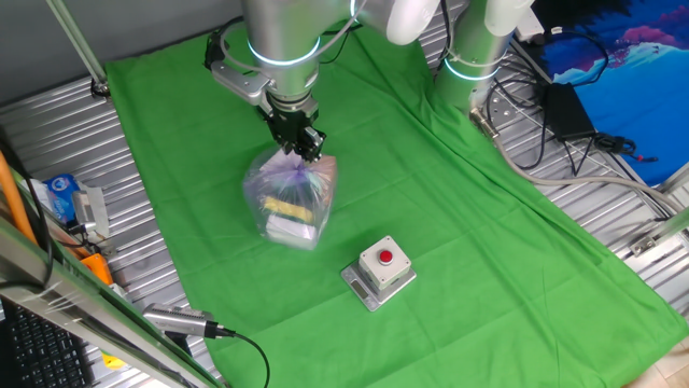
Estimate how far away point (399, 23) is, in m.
0.627
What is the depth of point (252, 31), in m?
0.643
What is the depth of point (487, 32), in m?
0.966
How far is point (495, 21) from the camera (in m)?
0.930
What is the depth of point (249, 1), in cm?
59.5
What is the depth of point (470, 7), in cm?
95.2
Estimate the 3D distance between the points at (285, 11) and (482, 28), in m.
0.508
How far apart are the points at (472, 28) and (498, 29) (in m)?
0.051
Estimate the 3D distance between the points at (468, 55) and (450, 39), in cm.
5.7
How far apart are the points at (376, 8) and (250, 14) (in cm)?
15.9
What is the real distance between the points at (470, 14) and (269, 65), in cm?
47.3
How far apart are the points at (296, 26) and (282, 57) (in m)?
0.055
